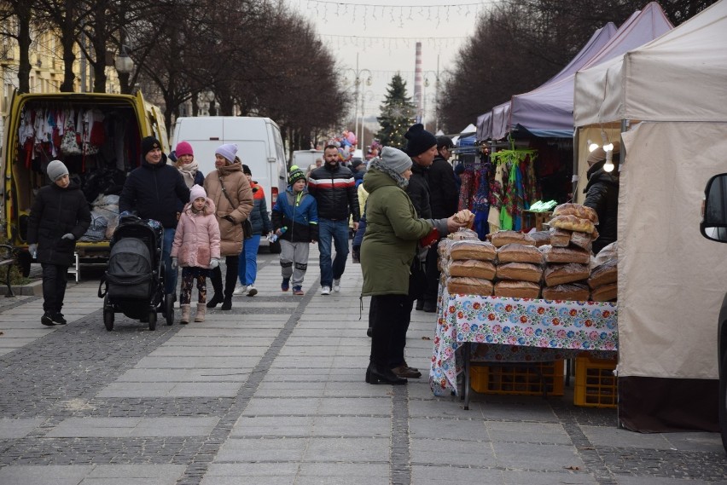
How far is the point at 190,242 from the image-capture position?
12.3 meters

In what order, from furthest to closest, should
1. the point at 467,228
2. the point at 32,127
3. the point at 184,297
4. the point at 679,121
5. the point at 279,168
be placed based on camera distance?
the point at 279,168
the point at 32,127
the point at 184,297
the point at 467,228
the point at 679,121

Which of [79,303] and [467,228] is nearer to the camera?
[467,228]

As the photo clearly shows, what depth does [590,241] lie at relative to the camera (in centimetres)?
780

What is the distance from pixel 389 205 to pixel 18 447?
310 centimetres

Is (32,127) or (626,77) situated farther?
(32,127)

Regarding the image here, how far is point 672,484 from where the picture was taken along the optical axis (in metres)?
6.08

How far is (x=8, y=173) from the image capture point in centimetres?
1662

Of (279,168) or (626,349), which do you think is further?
(279,168)

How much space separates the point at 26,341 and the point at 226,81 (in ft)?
92.8

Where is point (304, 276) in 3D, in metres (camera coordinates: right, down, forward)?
(-0.86, 0.50, 16.69)

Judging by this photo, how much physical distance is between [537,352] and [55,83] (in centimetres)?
5605

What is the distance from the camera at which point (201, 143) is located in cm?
2270

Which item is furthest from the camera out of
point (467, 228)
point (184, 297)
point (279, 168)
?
point (279, 168)

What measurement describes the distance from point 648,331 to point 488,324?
1045 mm

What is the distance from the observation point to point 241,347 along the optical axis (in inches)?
420

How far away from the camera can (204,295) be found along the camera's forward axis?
496 inches

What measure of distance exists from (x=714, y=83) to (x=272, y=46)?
111 ft

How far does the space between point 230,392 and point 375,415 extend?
4.39 ft

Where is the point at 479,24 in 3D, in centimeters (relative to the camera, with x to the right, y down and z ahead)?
(726, -1361, 7150)

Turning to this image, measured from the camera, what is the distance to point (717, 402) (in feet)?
24.1

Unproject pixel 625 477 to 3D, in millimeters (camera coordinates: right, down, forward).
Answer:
(1417, 1272, 6199)

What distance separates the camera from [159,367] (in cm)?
959
